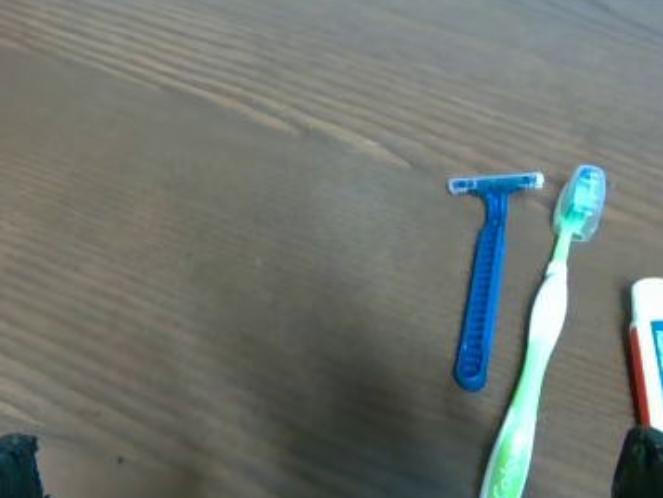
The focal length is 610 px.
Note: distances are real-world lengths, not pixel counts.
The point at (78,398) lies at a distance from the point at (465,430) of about 0.14 m.
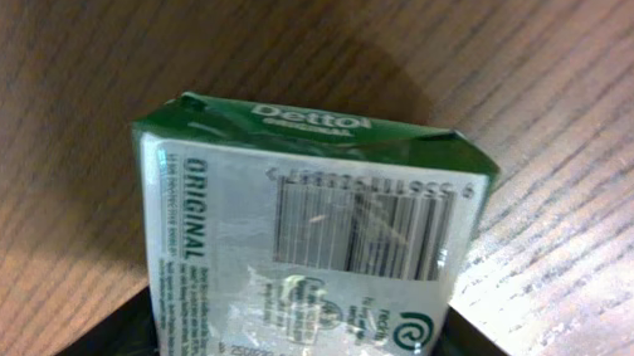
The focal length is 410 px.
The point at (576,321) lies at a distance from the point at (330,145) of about 0.08 m.
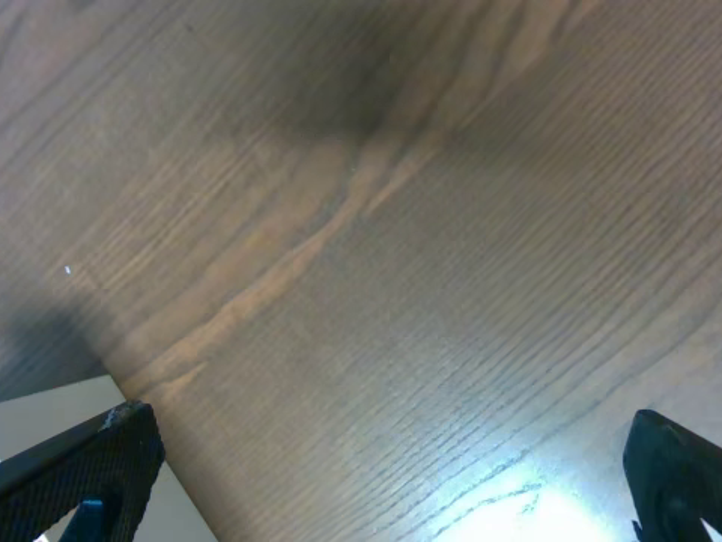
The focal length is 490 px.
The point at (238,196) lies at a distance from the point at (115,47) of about 0.14 m.
